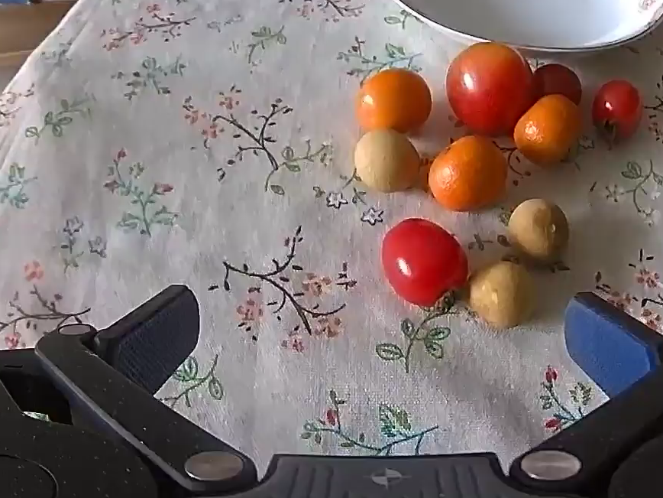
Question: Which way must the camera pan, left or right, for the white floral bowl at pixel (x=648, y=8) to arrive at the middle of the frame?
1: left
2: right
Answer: 2

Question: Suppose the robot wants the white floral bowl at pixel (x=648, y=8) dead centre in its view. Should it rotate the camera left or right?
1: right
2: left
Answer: 1

